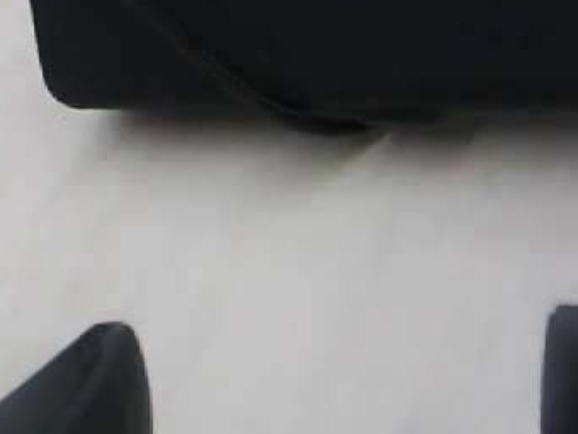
The point at (272, 79) has a depth from the camera of 27.1 cm.
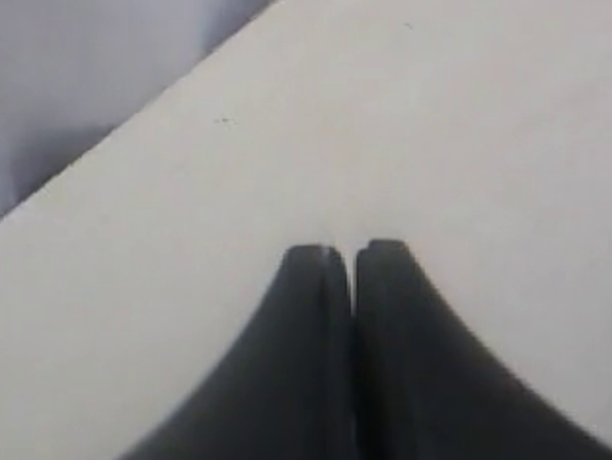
The point at (328, 421) has a depth from the camera of 8.2 cm.
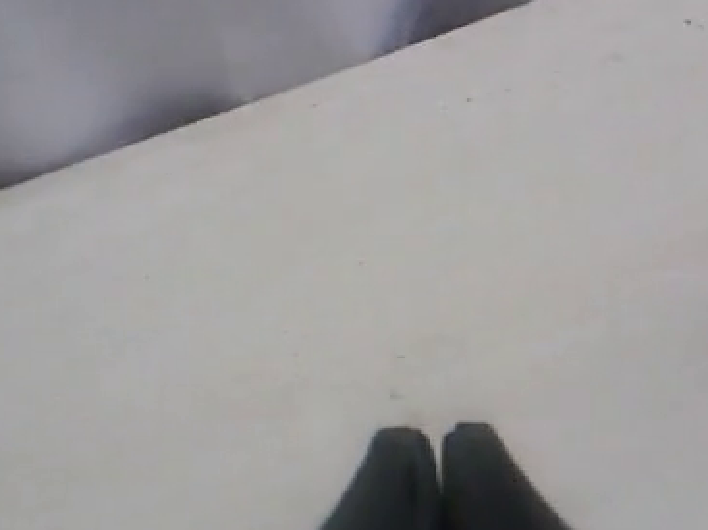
The point at (26, 442) has a depth from the camera of 32.3 cm.
